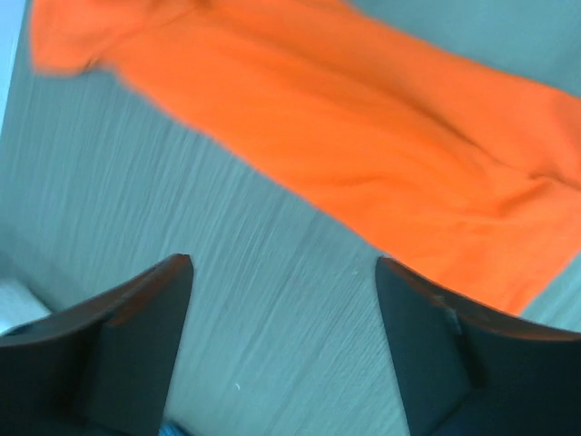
The forward offset of the orange cloth at (442, 154) from the gripper's fingertips along the gripper's axis is 140 mm.
Lining my fingers up with the orange cloth at (442, 154) takes a sideways move of 126 mm to the right.
